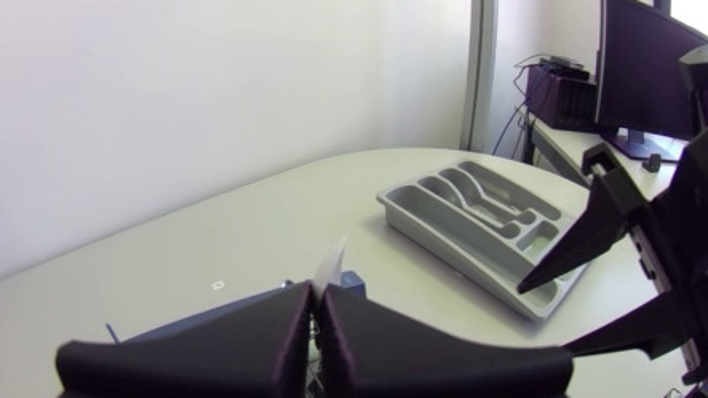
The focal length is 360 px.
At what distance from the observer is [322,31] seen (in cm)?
79.1

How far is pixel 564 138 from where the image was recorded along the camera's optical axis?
1.117 metres

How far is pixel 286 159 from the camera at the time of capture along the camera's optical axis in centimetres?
87.5

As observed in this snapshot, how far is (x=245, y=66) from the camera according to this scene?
2.295ft

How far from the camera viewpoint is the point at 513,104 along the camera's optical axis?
157.1cm

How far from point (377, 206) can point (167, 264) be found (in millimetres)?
412

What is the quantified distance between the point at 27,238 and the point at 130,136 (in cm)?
30.3

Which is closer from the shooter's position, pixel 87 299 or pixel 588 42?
pixel 87 299

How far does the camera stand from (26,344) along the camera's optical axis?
0.348 meters

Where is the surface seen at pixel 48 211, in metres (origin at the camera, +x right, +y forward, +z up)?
(-0.577, 0.510, -0.025)

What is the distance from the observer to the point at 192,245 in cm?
59.8

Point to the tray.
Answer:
(425, 216)

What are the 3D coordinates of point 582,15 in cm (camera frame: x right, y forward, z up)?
(128.1, 150.7, 98.5)

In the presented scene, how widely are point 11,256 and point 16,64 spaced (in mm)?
376

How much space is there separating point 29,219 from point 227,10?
22.60 inches

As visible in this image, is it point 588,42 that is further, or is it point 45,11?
point 588,42

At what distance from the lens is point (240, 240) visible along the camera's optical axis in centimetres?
61.6

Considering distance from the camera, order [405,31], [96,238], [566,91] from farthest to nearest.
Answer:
[566,91] > [405,31] > [96,238]
